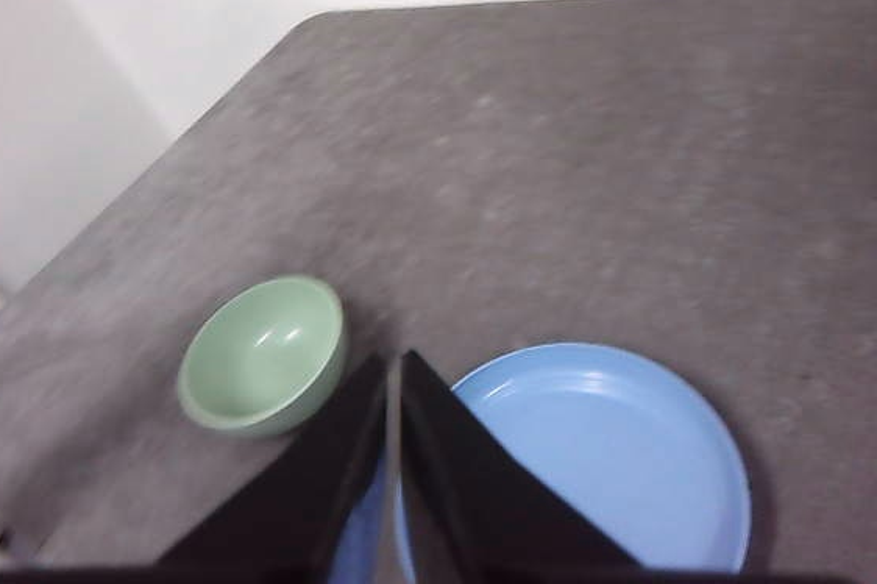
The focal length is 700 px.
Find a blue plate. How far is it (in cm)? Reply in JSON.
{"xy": [601, 420], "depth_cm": 45.2}
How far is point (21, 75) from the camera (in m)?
1.218
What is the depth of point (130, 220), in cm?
84.6
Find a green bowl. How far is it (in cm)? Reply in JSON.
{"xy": [261, 366], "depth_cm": 59.9}
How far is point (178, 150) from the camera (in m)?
0.931
